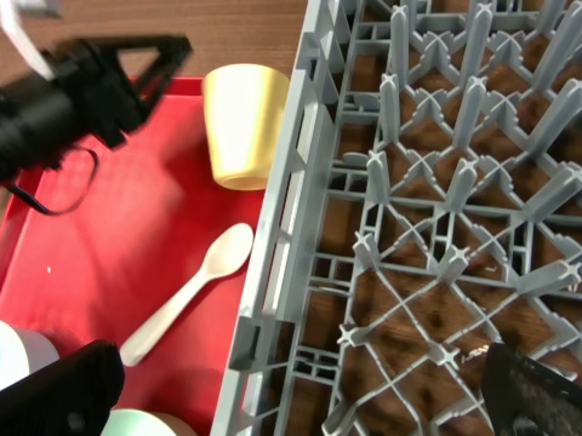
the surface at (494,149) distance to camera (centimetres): 30.2
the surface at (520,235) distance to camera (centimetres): 27.3
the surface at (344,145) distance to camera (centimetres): 33.7
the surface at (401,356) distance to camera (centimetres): 28.0
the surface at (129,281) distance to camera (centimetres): 36.2
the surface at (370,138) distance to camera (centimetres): 33.2
